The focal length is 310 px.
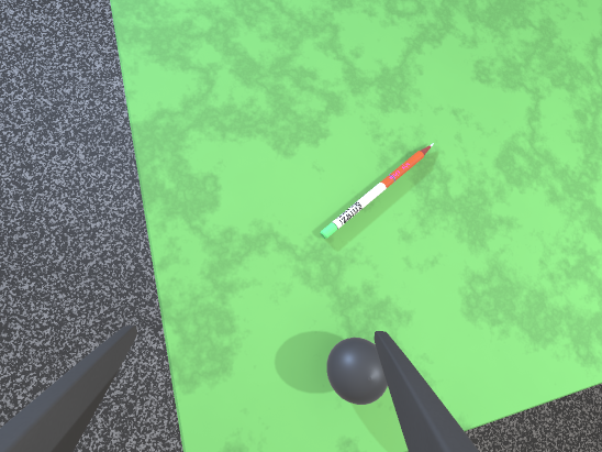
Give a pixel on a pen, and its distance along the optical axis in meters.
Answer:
[374,193], 0.242 meters

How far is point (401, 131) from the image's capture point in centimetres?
26.6

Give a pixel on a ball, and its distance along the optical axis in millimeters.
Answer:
[356, 371], 183 millimeters

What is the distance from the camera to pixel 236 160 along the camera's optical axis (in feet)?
0.77

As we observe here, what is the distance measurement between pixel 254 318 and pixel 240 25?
23.9cm

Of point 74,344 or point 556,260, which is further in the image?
point 74,344

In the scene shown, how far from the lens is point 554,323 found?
25.8cm

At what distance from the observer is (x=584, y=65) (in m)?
0.32

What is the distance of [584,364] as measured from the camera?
0.26 meters

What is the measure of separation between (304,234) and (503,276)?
0.545 feet

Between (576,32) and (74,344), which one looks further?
(74,344)

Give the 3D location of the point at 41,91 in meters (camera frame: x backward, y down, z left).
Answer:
(-0.822, -0.380, 0.740)

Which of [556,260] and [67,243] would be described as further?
[67,243]

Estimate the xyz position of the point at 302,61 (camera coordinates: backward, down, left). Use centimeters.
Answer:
(-26.1, -14.0, 0.0)

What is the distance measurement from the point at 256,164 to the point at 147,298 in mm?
697

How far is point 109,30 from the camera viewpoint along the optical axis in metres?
0.90

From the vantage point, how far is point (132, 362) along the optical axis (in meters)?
0.74

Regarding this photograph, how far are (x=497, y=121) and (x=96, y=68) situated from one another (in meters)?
1.04

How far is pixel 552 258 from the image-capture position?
270mm
